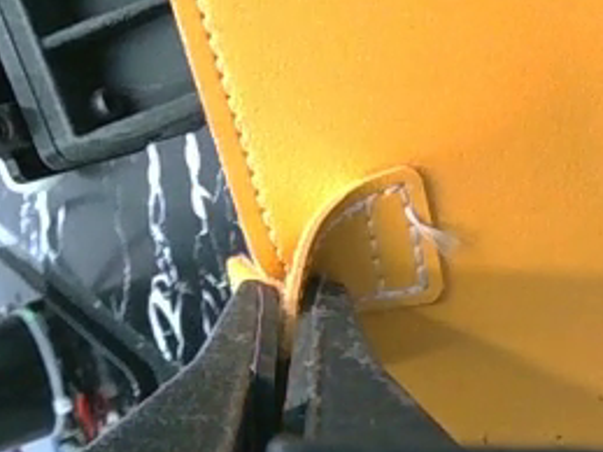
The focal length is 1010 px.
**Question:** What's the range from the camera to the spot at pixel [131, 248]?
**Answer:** Somewhere near 40.6 centimetres.

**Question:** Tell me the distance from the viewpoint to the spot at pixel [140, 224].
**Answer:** It's about 39.1 centimetres away.

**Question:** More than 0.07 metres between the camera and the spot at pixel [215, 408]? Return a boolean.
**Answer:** true

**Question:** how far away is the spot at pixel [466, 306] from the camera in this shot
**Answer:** 15.1 centimetres or so.

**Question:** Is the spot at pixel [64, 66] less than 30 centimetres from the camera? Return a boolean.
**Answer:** true

